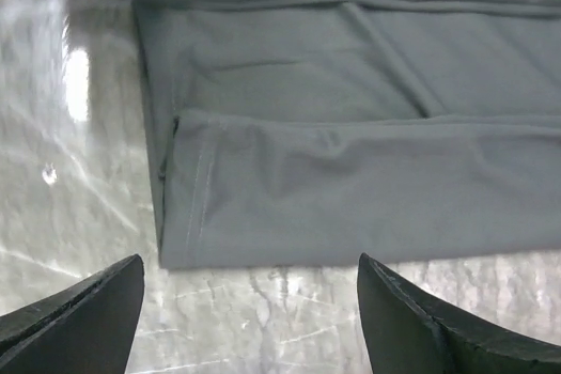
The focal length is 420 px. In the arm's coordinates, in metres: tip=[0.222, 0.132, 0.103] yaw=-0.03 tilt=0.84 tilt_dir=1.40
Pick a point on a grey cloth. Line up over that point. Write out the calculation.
Grey cloth: pixel (395, 110)
Going straight down, the gripper lands at: (228, 239)
Gap right in the picture ≈ 0.102 m
Gap up in the picture ≈ 0.077 m
Picture right, in the arm's axes = (cos(yaw), sin(yaw)) = (cos(-0.03), sin(-0.03)) = (1.000, -0.030)
Picture up, in the arm's axes = (-sin(yaw), cos(yaw)) = (0.030, 1.000)
Move = gap right * picture right + gap up * picture up = 0.102 * (1.000, -0.030) + 0.077 * (0.030, 1.000) = (0.104, 0.074) m
Goal = tip + move = (0.222, 0.132) + (0.104, 0.074) = (0.326, 0.206) m
Distance to move = sqrt(0.104^2 + 0.074^2) = 0.128 m
Lined up to begin with (within 0.02 m)? 0.128 >= 0.02, so no
